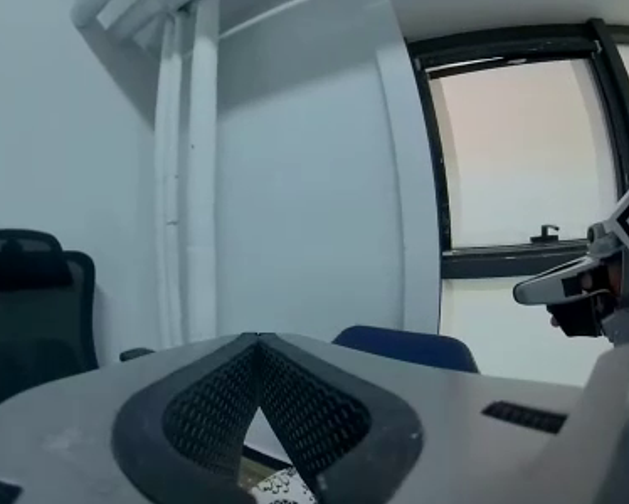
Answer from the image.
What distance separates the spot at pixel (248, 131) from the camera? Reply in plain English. As far as I can tell, the spot at pixel (248, 131) is 813 mm from the camera.
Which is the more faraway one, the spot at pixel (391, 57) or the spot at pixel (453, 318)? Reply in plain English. Ranking the spot at pixel (391, 57) and the spot at pixel (453, 318) by depth, the farther comes out as the spot at pixel (453, 318).
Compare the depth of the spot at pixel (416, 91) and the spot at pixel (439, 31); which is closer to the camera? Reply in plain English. The nearer to the camera, of the spot at pixel (416, 91) and the spot at pixel (439, 31), is the spot at pixel (416, 91).
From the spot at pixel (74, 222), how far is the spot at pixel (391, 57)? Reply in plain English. The vector from the spot at pixel (74, 222) to the spot at pixel (391, 57) has a length of 1167 mm.
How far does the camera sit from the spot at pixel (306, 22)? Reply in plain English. The camera sees the spot at pixel (306, 22) at a depth of 695 mm.
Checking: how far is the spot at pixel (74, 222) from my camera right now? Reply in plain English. In this image, the depth of the spot at pixel (74, 222) is roughly 621 mm.
